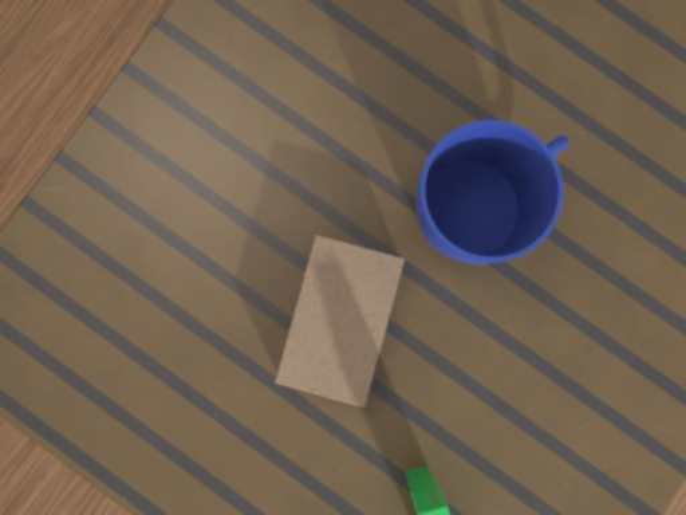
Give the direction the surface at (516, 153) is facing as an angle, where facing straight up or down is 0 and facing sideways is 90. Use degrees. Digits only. 87
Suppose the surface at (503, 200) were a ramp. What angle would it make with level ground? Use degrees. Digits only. 0
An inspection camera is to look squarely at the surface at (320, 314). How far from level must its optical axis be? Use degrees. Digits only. 90
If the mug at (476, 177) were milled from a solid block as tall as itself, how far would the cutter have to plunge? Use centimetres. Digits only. 9.8
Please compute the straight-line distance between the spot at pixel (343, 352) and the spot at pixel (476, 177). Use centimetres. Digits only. 17.7
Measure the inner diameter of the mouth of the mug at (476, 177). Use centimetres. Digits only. 8.9
